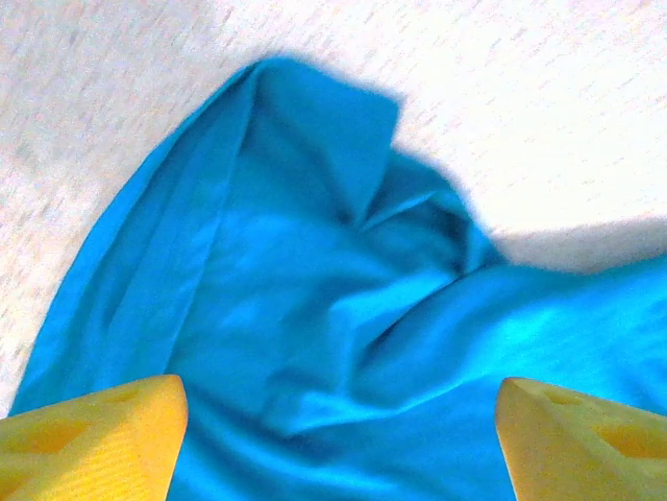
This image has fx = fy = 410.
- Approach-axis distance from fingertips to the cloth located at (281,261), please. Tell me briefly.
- Approximately 5.5 inches.
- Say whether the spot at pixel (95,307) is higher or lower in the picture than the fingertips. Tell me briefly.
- The spot at pixel (95,307) is higher in the picture.
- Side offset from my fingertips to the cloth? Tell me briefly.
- Approximately 1.3 inches to the left.
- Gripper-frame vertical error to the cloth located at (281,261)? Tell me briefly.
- You'd move 1.6 inches down.
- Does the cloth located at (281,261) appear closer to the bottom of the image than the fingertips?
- No.
